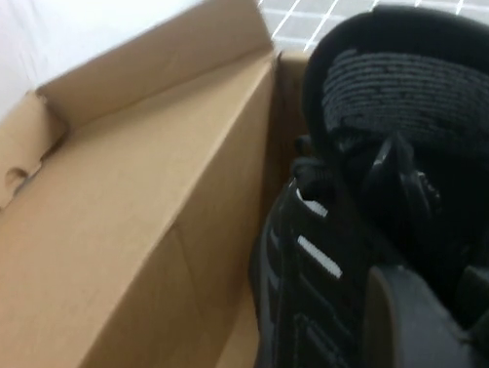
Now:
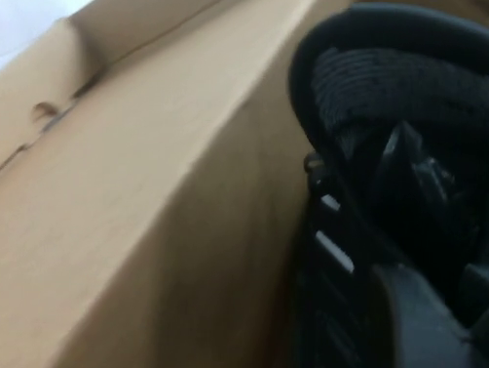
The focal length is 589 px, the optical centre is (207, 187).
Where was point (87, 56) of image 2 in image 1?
[53, 121]
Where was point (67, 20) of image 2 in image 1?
[36, 91]
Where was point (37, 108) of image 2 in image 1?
[9, 173]
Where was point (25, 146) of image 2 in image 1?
[0, 207]
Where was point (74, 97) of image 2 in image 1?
[42, 159]
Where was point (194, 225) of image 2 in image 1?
[134, 321]
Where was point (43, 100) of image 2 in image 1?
[14, 165]
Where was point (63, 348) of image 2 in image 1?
out of view
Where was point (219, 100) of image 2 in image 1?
[156, 214]
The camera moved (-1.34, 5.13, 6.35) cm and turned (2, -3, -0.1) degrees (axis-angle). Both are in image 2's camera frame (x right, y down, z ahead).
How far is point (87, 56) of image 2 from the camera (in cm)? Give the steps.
Same point in image 1: (53, 121)
Lens distortion: small
With the camera's turn undone = (53, 121) rotated by (-2, 3, 0.1) degrees = (86, 142)
Disparity in y = 142 − 56 = 86 px
Pixels from centre = 142 − 187 = -45 px
Depth = (focal length × move down − pixels from centre × move ahead) / disparity = (589 × 5.13 − (-45) × 6.35) / 86 = (3021.57 − (-285.75)) / 86 = 3307.32 / 86 = 38.5 cm
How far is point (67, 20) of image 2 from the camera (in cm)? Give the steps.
Same point in image 1: (36, 91)
Lens distortion: small
With the camera's turn undone = (36, 91) rotated by (-2, 3, 0.1) degrees = (70, 113)
Disparity in y = 113 − 20 = 93 px
Pixels from centre = 113 − 187 = -74 px
Depth = (focal length × move down − pixels from centre × move ahead) / disparity = (589 × 5.13 − (-74) × 6.35) / 93 = (3021.57 − (-469.9)) / 93 = 3491.47 / 93 = 37.5 cm
